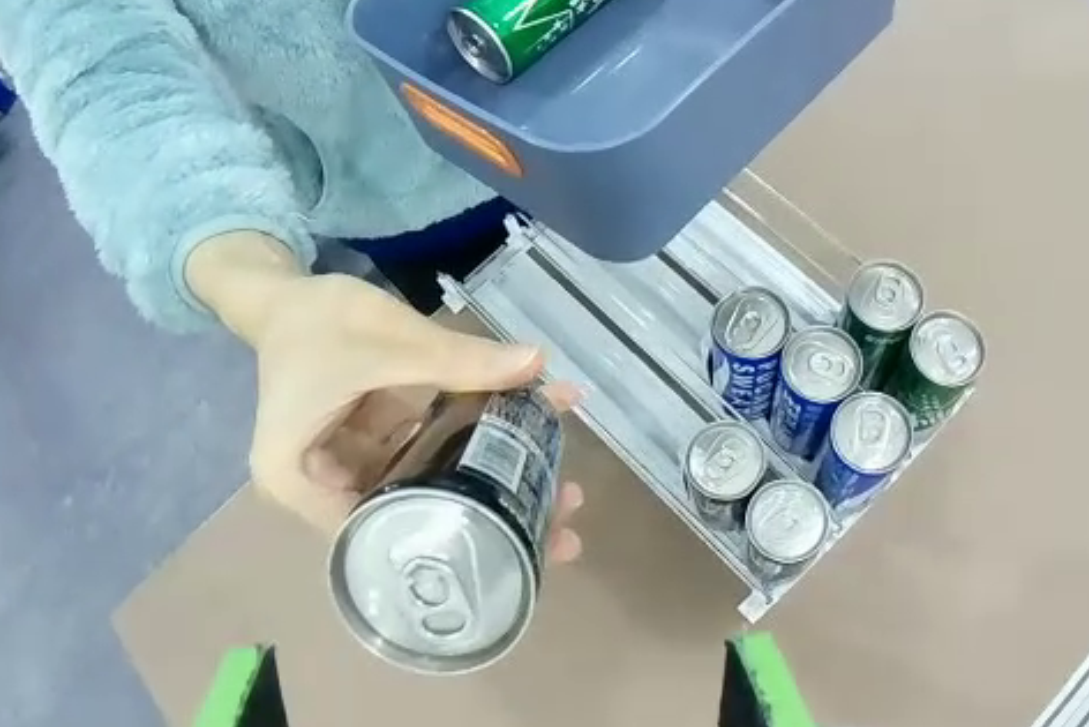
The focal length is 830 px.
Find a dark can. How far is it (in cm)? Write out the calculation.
Pixel: (437, 557)
Edge pixels: (355, 508), (544, 542)
Size in pixels = sqrt((544 - 355)**2 + (542 - 508)**2) = 192 px
Physical size ~ 4.7 cm
Depth = focal length * physical size / size in pixels = 830 * 4.7 / 192 = 20.3 cm
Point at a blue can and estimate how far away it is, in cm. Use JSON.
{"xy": [820, 356], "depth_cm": 49.4}
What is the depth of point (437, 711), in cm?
61.7
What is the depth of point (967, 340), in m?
0.473
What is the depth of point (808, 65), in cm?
36.5
